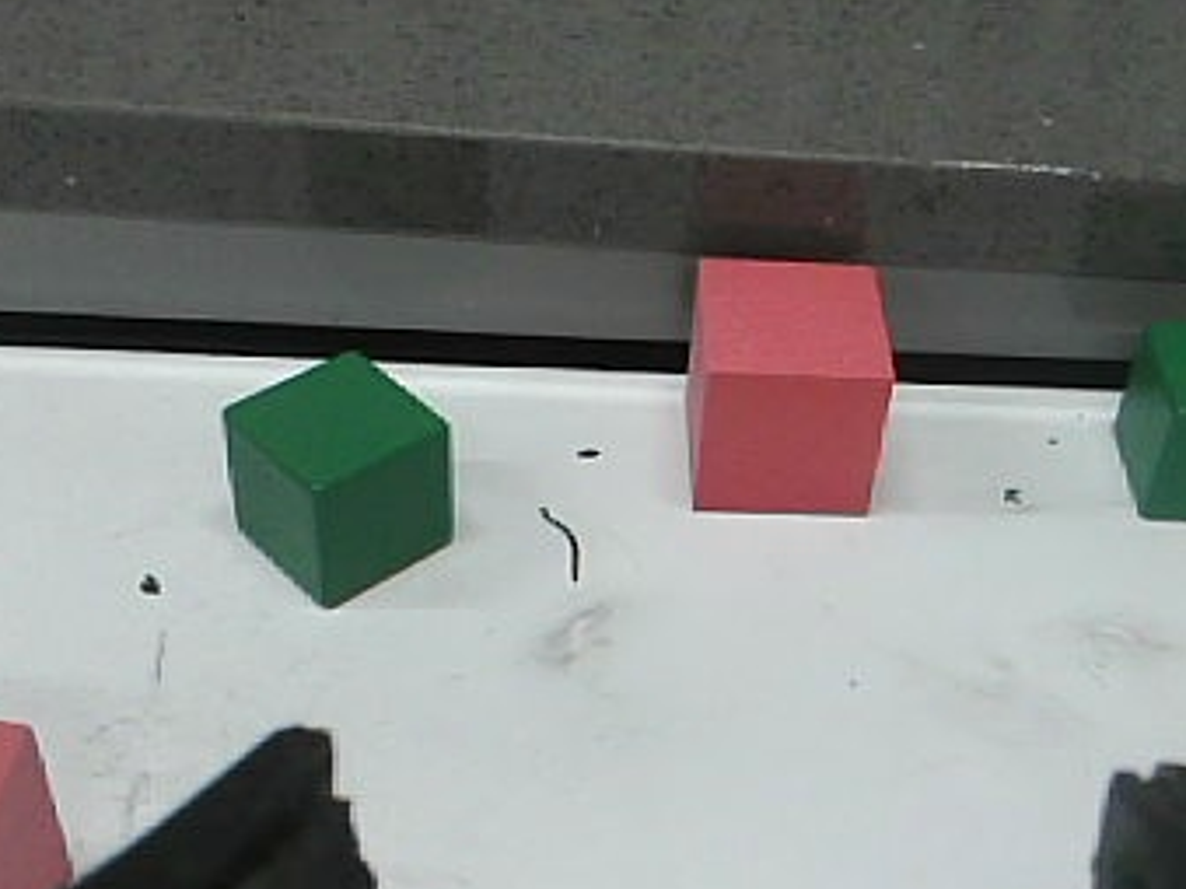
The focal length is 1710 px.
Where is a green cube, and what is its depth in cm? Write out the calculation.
Pixel: (344, 491)
Edge pixels: (242, 529), (440, 417)
Size in the image = √((440 - 242)² + (529 - 417)²) = 227 px
Real size ≈ 7.2 cm
Depth = focal length × real size / size in the image = 1710 × 7.2 / 227 = 54.2 cm
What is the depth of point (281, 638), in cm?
50.7
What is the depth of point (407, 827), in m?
0.46
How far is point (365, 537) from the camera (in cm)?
51.1
